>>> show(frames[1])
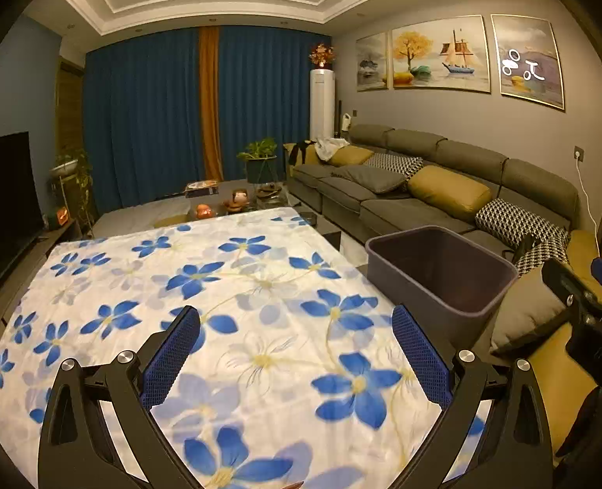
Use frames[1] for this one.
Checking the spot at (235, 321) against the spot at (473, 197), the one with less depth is the spot at (235, 321).
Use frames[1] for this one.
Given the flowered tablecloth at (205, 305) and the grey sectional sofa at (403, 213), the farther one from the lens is the grey sectional sofa.
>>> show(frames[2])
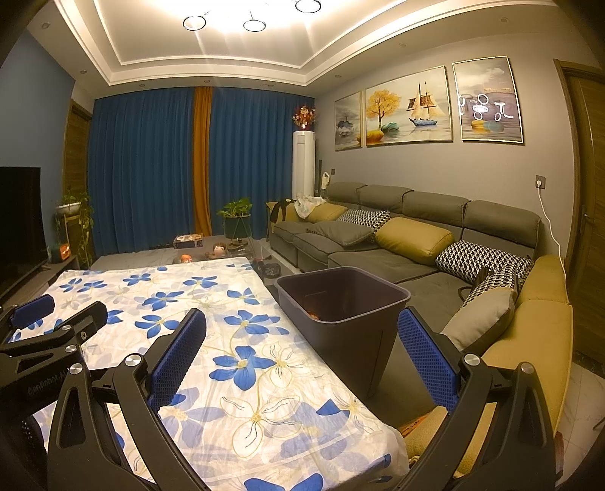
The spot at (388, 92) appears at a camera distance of 2.114 m.
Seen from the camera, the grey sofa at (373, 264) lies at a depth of 1.556 m.
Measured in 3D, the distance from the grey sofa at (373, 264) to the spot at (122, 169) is 3.470 m.
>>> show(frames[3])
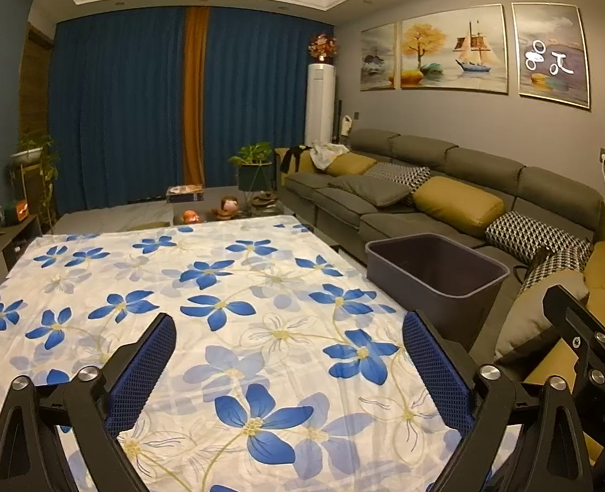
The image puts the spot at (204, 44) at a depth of 2.573 m.
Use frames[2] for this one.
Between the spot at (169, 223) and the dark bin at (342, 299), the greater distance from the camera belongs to the spot at (169, 223).
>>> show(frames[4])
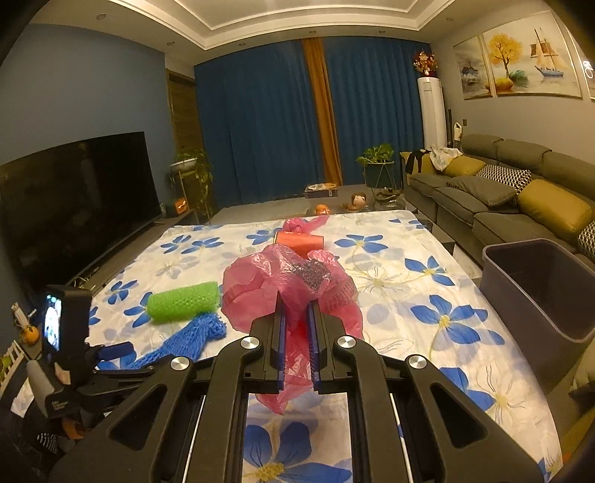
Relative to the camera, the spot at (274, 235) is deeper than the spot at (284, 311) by 0.463 m.
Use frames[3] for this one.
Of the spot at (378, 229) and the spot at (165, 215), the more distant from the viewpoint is the spot at (165, 215).
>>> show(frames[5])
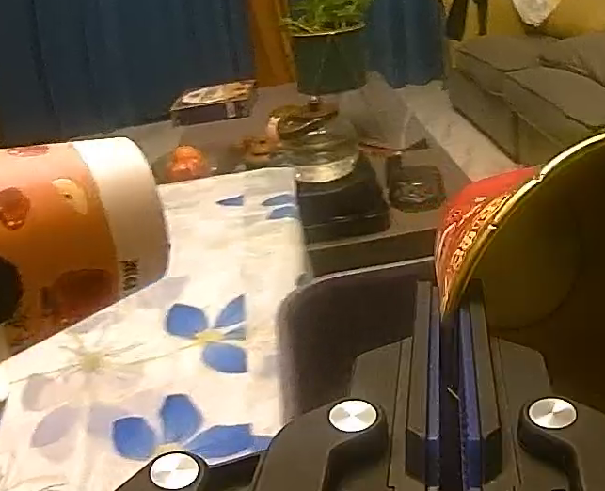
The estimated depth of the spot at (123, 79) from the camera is 3.313 m.
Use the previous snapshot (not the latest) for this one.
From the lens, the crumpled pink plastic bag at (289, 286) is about 0.107 m away.
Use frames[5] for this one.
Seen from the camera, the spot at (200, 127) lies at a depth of 1.735 m.
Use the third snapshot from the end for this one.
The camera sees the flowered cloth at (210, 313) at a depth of 0.405 m.
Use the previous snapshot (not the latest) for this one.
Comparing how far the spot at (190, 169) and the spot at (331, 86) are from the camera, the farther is the spot at (331, 86).
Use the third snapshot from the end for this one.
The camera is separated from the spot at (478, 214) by 1.488 m.
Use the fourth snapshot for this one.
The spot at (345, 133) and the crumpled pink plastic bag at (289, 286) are 3.360 m apart.
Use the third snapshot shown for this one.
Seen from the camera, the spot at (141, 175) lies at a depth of 2.909 m.
